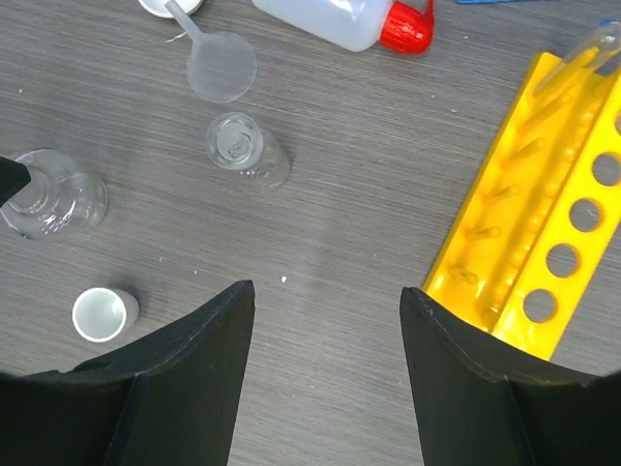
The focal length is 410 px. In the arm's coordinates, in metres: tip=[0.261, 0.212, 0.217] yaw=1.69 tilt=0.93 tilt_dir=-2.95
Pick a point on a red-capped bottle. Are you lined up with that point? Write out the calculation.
Red-capped bottle: pixel (347, 16)
Spot straight below the gripper: (353, 280)
Error right in the image ≈ -0.002 m
Error up in the image ≈ 0.203 m
Image right, in the arm's axes = (cos(yaw), sin(yaw)) = (cos(1.69), sin(1.69)) = (-0.119, 0.993)
Image up, in the arm's axes = (-sin(yaw), cos(yaw)) = (-0.993, -0.119)
Move = error right · image right + error up · image up = -0.002 · (-0.119, 0.993) + 0.203 · (-0.993, -0.119) = (-0.201, -0.026) m
New position = tip + move = (0.261, 0.212) + (-0.201, -0.026) = (0.060, 0.186) m
Distance to move = √((-0.201)² + (-0.026)²) = 0.203 m
Lined up (within 0.02 m)? 0.203 ≥ 0.02, so no
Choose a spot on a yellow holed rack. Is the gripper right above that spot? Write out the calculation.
Yellow holed rack: pixel (559, 228)
Spot straight below the gripper: (353, 280)
Error right in the image ≈ 0.133 m
Error up in the image ≈ 0.036 m
Image right, in the arm's axes = (cos(yaw), sin(yaw)) = (cos(1.69), sin(1.69)) = (-0.119, 0.993)
Image up, in the arm's axes = (-sin(yaw), cos(yaw)) = (-0.993, -0.119)
Move = error right · image right + error up · image up = 0.133 · (-0.119, 0.993) + 0.036 · (-0.993, -0.119) = (-0.052, 0.128) m
New position = tip + move = (0.261, 0.212) + (-0.052, 0.128) = (0.209, 0.340) m
Distance to move = √((-0.052)² + 0.128²) = 0.138 m
Lined up (within 0.02 m)? 0.138 ≥ 0.02, so no
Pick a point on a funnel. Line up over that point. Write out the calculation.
Funnel: pixel (219, 64)
Spot straight below the gripper: (353, 280)
Error right in the image ≈ -0.120 m
Error up in the image ≈ 0.193 m
Image right, in the arm's axes = (cos(yaw), sin(yaw)) = (cos(1.69), sin(1.69)) = (-0.119, 0.993)
Image up, in the arm's axes = (-sin(yaw), cos(yaw)) = (-0.993, -0.119)
Move = error right · image right + error up · image up = -0.120 · (-0.119, 0.993) + 0.193 · (-0.993, -0.119) = (-0.177, -0.142) m
New position = tip + move = (0.261, 0.212) + (-0.177, -0.142) = (0.084, 0.070) m
Distance to move = √((-0.177)² + (-0.142)²) = 0.227 m
Lined up to begin with (within 0.02 m)? 0.227 ≥ 0.02, so no
